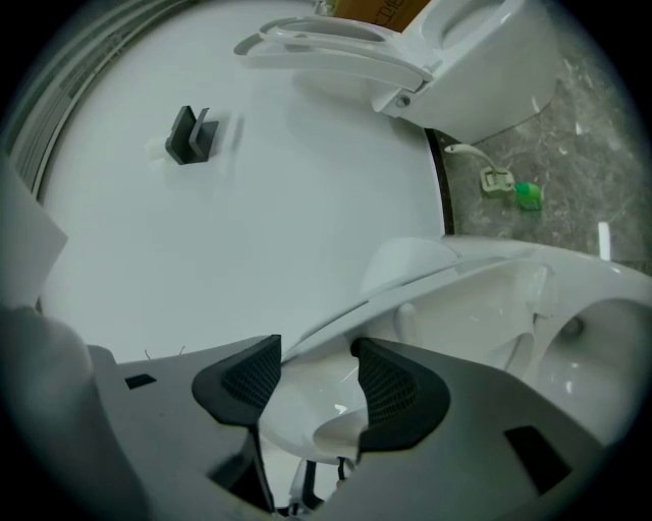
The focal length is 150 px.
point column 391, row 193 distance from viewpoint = 49.8 cm.
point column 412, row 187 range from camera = 52.6 cm.
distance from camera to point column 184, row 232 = 33.1 cm.
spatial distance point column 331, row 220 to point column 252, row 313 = 34.4 cm.
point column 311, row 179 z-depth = 42.2 cm.
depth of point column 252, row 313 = 38.3 cm.
